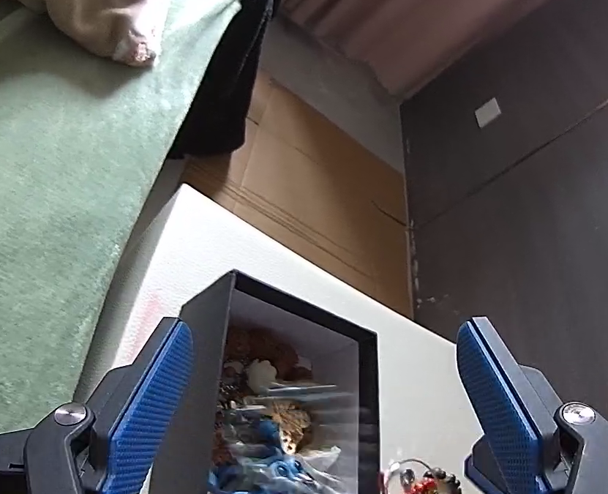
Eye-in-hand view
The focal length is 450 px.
A string stretched from the surface at 162,27 to the surface at 486,314 would measure 88.7 cm.
The distance between the lens and the surface at 511,16 is 129.4 cm.
Comparing how far the surface at 562,233 and the surface at 333,251 are from the camera, the farther is the surface at 333,251.
